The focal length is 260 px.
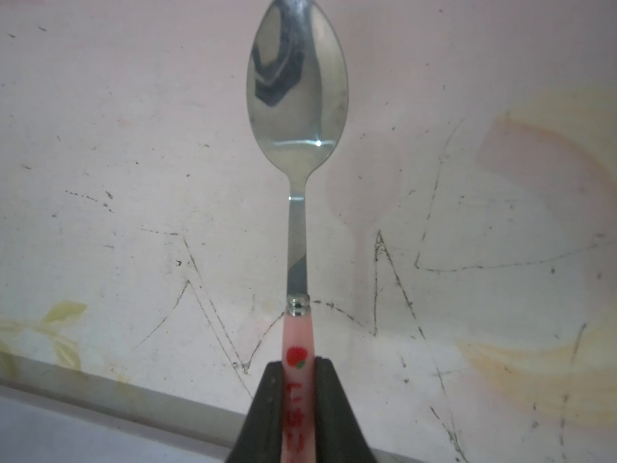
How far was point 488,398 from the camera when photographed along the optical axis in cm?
13.4

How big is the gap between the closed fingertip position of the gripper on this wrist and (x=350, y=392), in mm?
57

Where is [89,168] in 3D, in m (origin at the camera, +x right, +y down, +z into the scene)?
(-0.134, -0.036, 0.150)

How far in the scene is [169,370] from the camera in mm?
143

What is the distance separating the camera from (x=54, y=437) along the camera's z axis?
0.144m

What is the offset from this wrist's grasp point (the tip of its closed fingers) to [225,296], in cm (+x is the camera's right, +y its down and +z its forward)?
(-4.2, -1.6, 4.7)

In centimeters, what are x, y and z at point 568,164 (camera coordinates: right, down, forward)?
(13.0, -3.1, 13.5)

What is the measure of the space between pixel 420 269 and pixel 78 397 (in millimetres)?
205

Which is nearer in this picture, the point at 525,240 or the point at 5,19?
the point at 525,240

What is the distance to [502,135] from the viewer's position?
137 mm

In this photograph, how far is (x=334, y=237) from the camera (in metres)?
0.141

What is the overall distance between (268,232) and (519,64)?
0.506ft

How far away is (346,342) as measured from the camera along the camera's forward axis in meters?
0.139

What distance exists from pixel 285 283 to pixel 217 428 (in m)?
0.082

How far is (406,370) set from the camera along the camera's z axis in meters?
0.136

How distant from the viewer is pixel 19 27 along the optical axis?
0.156 meters

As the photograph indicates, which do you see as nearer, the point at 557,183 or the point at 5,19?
the point at 557,183

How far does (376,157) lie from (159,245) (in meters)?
0.131

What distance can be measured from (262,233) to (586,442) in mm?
183

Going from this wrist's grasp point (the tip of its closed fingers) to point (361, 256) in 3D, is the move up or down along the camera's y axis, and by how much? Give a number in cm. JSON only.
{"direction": "up", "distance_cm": 3.7}

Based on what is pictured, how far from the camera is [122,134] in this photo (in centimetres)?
15.0

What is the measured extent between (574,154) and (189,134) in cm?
20.3

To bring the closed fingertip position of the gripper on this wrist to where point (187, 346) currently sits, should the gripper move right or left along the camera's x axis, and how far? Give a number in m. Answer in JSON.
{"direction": "left", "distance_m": 0.064}

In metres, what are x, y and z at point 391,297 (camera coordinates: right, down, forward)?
(0.043, 0.032, 0.138)
